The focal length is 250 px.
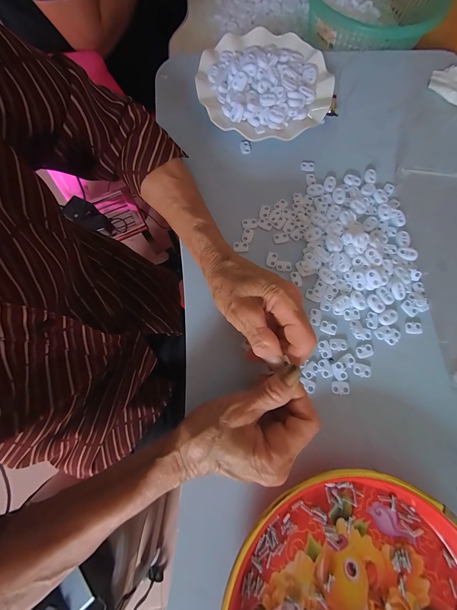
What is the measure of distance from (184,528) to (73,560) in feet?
0.289

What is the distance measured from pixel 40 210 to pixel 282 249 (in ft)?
0.822

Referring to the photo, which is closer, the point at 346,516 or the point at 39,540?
the point at 39,540

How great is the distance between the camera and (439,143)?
32.0 centimetres

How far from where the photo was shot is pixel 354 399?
10.30 inches

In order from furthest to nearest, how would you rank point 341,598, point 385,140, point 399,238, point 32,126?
point 385,140
point 399,238
point 341,598
point 32,126

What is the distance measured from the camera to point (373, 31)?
0.324 meters

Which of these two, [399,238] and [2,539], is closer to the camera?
[2,539]

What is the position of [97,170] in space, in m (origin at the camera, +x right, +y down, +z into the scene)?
(-0.148, -0.156, 0.272)

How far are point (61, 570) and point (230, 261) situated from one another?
0.861 feet

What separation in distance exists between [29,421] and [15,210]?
0.217 m

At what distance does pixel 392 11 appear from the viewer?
425mm

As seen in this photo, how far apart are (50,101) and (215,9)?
55.5cm

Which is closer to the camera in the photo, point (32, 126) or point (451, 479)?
point (32, 126)

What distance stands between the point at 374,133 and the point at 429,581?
1.633 feet

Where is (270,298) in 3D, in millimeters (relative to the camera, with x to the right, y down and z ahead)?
(35, -7, 202)

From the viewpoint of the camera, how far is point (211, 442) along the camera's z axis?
0.187 metres

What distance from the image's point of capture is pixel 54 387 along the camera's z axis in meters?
0.289

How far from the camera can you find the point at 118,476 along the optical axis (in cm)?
22.2

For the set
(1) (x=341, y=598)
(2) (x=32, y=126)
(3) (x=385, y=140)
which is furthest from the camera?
(3) (x=385, y=140)

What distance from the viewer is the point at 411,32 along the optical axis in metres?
0.322

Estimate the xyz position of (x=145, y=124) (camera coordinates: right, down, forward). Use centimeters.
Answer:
(-9.0, -20.0, 25.4)

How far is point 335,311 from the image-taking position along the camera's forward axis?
0.276m
